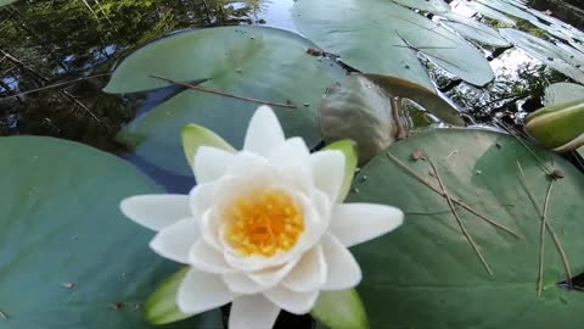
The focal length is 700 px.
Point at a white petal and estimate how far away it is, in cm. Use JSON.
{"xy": [363, 222], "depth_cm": 26.4}
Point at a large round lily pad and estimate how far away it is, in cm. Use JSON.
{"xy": [225, 73], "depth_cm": 43.2}
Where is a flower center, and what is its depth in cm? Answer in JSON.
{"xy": [265, 223], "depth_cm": 25.8}
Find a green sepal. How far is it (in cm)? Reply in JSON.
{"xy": [348, 163], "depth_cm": 27.7}
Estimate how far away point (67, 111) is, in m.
0.416
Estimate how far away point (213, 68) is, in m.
0.435
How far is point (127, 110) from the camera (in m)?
0.416
